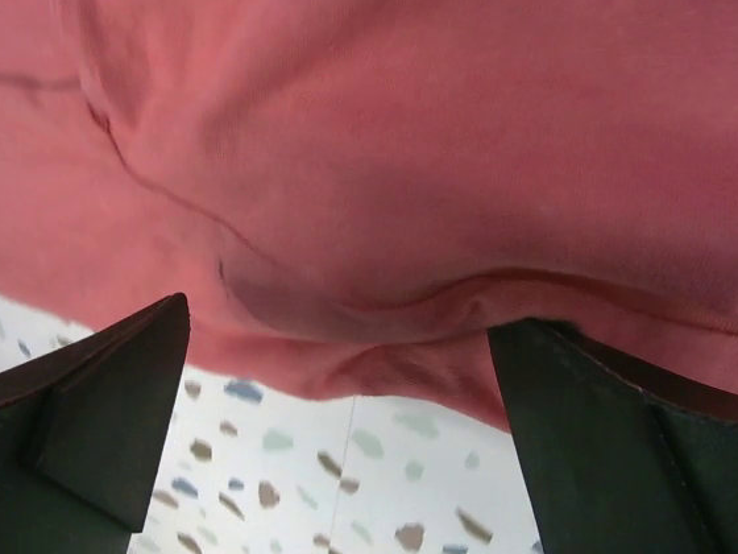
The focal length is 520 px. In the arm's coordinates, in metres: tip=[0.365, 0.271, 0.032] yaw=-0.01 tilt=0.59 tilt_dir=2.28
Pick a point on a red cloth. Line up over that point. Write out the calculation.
Red cloth: pixel (394, 137)
Spot straight below the gripper: (352, 290)
Gap right in the picture ≈ 0.011 m
Gap up in the picture ≈ 0.047 m
Picture right, in the arm's axes = (cos(yaw), sin(yaw)) = (cos(-0.01), sin(-0.01)) = (1.000, -0.010)
Picture up, in the arm's axes = (-sin(yaw), cos(yaw)) = (0.010, 1.000)
Move = gap right × picture right + gap up × picture up = 0.011 × (1.000, -0.010) + 0.047 × (0.010, 1.000) = (0.011, 0.047) m
New position = tip + move = (0.365, 0.271) + (0.011, 0.047) = (0.376, 0.318) m
Distance to move = √(0.011² + 0.047²) = 0.048 m
Lined up before moving (within 0.02 m)? 0.048 ≥ 0.02, so no
